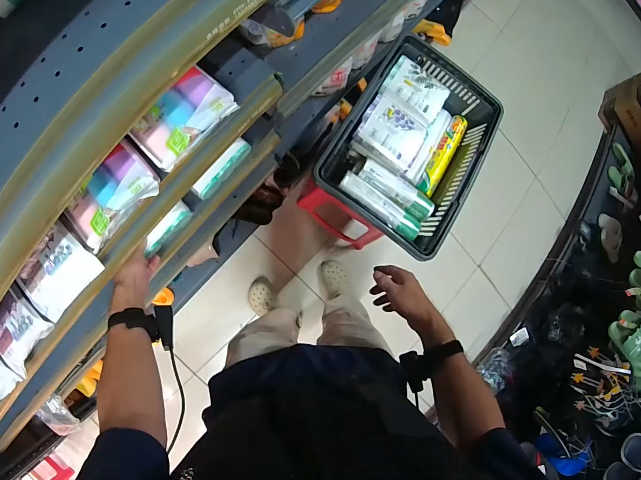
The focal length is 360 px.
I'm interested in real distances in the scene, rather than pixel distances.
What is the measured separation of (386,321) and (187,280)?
745 mm

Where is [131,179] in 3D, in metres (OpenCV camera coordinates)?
(-0.221, -0.073, 0.374)

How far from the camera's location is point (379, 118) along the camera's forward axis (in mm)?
795

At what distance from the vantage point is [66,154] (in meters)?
0.185

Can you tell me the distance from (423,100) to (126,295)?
779 mm

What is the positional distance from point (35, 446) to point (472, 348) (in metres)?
1.856

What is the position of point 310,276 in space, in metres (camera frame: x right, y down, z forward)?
(-0.039, 0.149, 1.476)

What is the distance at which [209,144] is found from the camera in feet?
1.389

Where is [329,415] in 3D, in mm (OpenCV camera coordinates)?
(18, 180, 339)

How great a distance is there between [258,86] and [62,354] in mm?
643

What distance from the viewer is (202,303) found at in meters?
1.443

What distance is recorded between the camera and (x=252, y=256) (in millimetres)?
1424

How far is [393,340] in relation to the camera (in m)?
1.099

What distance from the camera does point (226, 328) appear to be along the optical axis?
139.8 centimetres

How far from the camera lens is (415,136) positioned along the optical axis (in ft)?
2.697

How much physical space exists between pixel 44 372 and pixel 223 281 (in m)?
0.880

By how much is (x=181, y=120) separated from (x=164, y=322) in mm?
308

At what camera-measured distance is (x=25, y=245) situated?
198 mm
